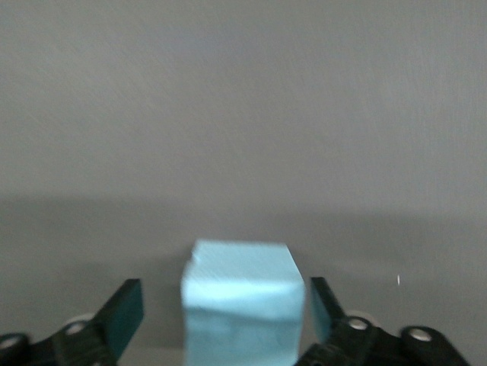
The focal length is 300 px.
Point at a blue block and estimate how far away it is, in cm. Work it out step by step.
Location: (242, 301)
Edge pixels: (181, 302), (304, 302)
Size in the image = 304 - 181 = 123 px
Physical size ≈ 6.1 cm
Distance from the camera = focal length × physical size / size in the image = 300 × 6.1 / 123 = 14.9 cm
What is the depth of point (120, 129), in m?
0.179
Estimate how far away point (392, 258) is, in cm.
19.0
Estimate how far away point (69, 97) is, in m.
0.176
